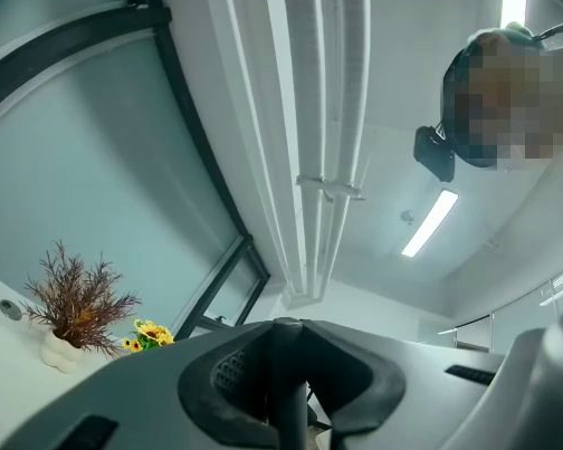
From the lens, the point at (362, 174) is about 2.06m away.
Between the point at (374, 222) and the point at (397, 128), the nearer to the camera turns out to be the point at (397, 128).
The z-distance from the camera to the point at (250, 231) is 1.58m.
Looking through the camera, the point at (390, 310) is about 2.53m away.
Ranking the point at (356, 296) and the point at (276, 126) by depth, the farther comes out as the point at (356, 296).
